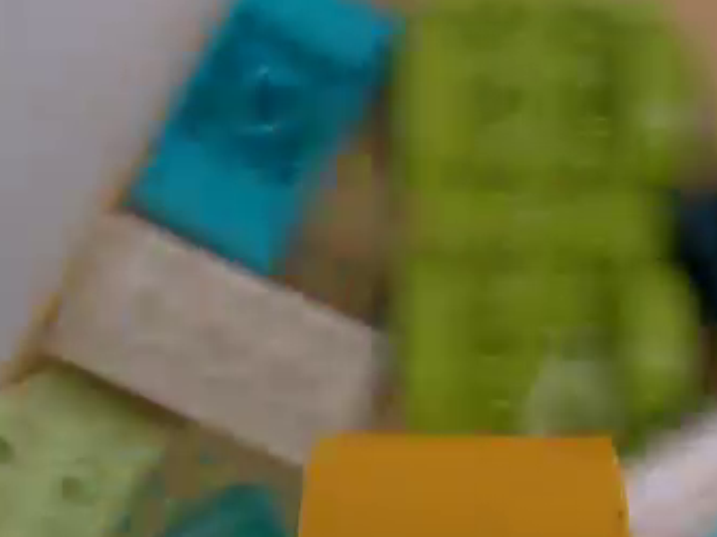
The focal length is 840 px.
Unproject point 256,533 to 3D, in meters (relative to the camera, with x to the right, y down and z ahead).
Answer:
(-0.021, 0.055, 0.174)

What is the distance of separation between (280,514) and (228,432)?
20mm

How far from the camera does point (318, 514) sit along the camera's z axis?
0.081 metres

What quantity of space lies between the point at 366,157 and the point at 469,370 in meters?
0.059

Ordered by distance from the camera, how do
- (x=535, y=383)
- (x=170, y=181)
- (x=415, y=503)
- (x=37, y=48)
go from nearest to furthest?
(x=415, y=503), (x=535, y=383), (x=170, y=181), (x=37, y=48)

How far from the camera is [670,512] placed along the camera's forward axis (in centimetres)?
14.3

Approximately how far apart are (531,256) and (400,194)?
0.099 feet

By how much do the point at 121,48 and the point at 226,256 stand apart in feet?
0.194

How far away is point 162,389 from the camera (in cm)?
18.2

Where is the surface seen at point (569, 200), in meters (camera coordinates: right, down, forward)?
(0.042, -0.013, 0.163)

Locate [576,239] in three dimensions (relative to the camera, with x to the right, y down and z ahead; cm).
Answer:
(4.3, -0.6, 16.2)

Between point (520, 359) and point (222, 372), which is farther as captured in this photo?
point (222, 372)

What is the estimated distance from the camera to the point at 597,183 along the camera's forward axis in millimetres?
163

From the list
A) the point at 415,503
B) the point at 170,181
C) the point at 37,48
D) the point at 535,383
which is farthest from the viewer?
the point at 37,48

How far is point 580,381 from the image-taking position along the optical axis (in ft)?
0.519

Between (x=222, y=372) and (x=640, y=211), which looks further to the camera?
(x=222, y=372)

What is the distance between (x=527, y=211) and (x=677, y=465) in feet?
0.184

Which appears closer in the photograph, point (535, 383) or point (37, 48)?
point (535, 383)

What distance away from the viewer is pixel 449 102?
6.60 inches

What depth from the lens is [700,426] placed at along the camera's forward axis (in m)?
0.147

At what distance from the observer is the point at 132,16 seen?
8.04 inches

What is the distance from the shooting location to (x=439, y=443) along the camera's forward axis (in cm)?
8.8

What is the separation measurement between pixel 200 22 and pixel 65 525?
0.373ft
